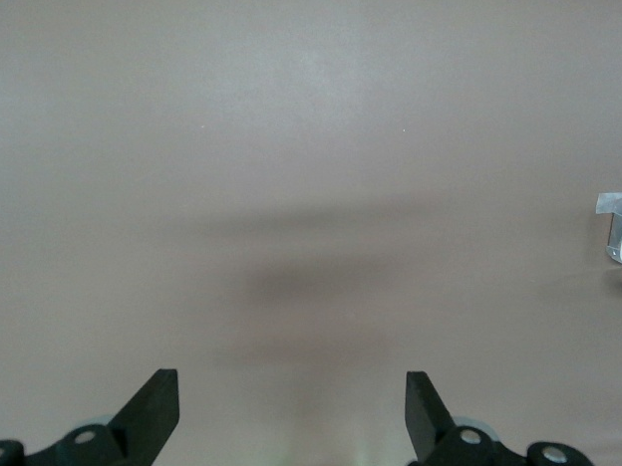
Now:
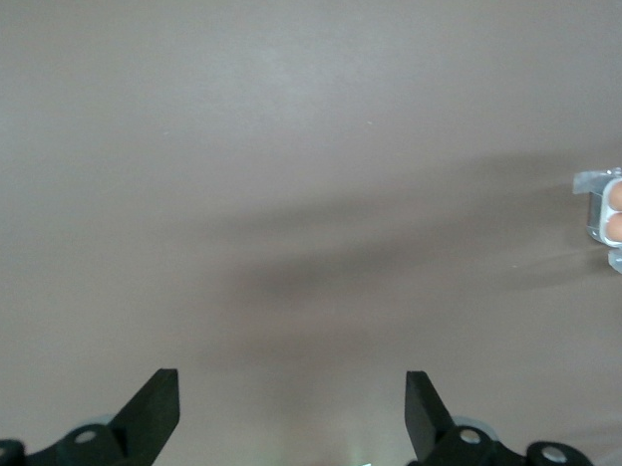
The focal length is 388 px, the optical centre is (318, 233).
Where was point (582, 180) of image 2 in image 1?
[605, 201]
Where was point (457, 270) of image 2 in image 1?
[476, 280]
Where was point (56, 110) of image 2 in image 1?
[98, 96]
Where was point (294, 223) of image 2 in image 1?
[321, 223]
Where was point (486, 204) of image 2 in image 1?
[510, 218]
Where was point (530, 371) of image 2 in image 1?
[540, 385]
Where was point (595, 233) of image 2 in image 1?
[615, 253]
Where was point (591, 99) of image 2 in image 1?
[621, 121]
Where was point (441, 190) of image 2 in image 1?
[467, 201]
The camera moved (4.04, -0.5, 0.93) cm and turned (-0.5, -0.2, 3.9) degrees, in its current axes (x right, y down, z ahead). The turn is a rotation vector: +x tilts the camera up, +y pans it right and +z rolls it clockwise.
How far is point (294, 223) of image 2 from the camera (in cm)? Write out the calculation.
In image 1: (321, 223)
Lens distortion: small
Without the rotation = (321, 223) rotated by (0.5, 0.2, -3.9) degrees = (322, 219)
Parallax in x = 322 - 294 = 28 px
Pixels from centre = 322 - 318 = 4 px
Depth = (focal length × move right - pixels from centre × move ahead) / parallax = (388 × 4.04 - 4 × 0.93) / 28 = (1567.52 - 3.72) / 28 = 1563.8 / 28 = 55.9 cm
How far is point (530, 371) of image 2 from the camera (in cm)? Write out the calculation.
In image 1: (540, 385)
Lens distortion: small
Without the rotation = (540, 385) rotated by (0.5, 0.2, -3.9) degrees = (551, 366)
Parallax in x = 551 - 530 = 21 px
Pixels from centre = 551 - 318 = 233 px
Depth = (focal length × move right - pixels from centre × move ahead) / parallax = (388 × 4.04 - 233 × 0.93) / 21 = (1567.52 - 216.69) / 21 = 1350.83 / 21 = 64.3 cm
